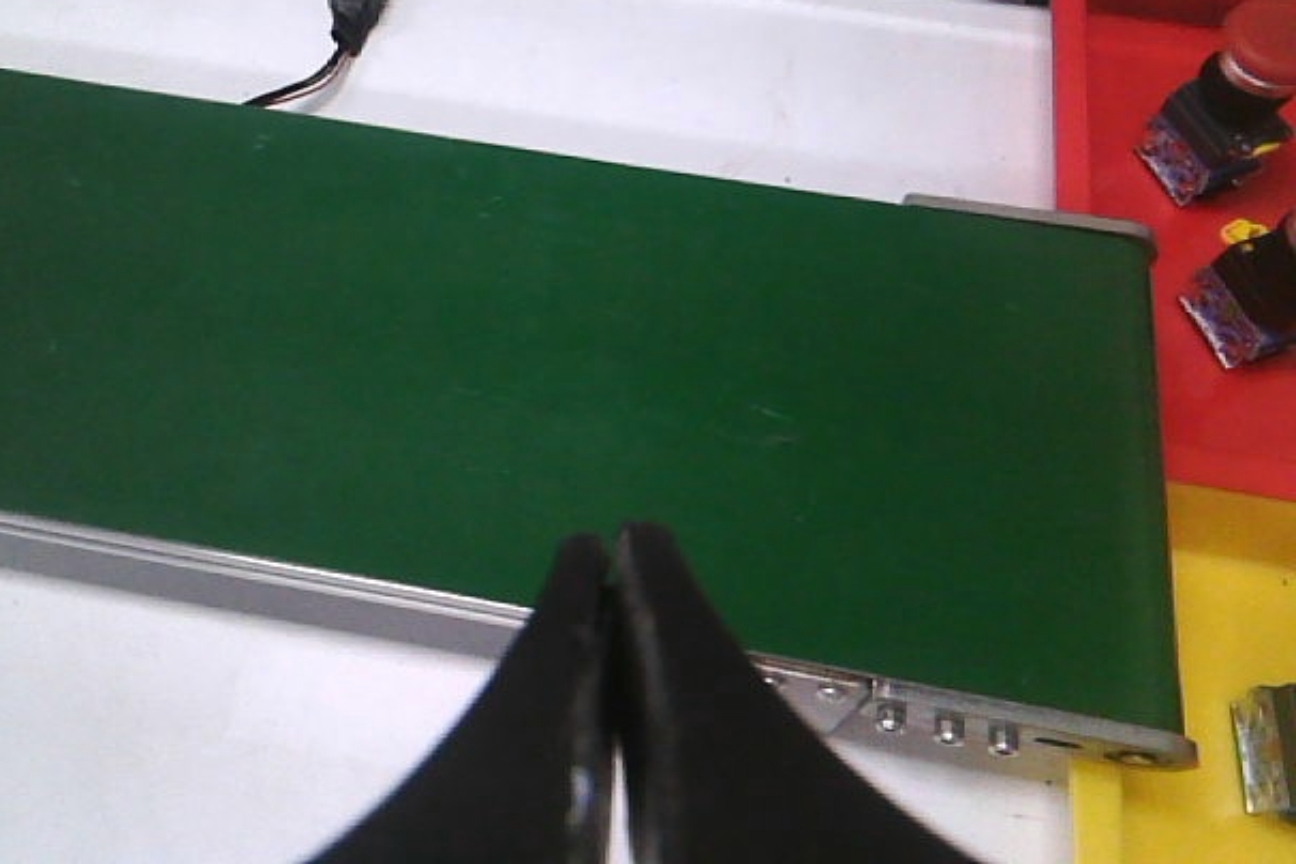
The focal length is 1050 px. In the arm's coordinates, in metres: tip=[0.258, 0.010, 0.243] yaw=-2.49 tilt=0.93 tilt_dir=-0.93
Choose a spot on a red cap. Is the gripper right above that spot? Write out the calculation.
Red cap: pixel (1260, 24)
Spot straight below the gripper: (627, 825)
Gap right in the image ≈ 0.219 m
Gap up in the image ≈ 0.243 m
Image right, in the arm's axes = (cos(yaw), sin(yaw)) = (cos(-2.49), sin(-2.49)) = (-0.795, -0.606)
Image up, in the arm's axes = (-sin(yaw), cos(yaw)) = (0.606, -0.795)
Move = gap right × image right + gap up × image up = 0.219 × (-0.795, -0.606) + 0.243 × (0.606, -0.795) = (-0.027, -0.326) m
New position = tip + move = (0.258, 0.010) + (-0.027, -0.326) = (0.231, -0.316) m
Length of the move = √((-0.027)² + (-0.326)²) = 0.327 m
Lined up (within 0.02 m)? 0.327 ≥ 0.02, so no
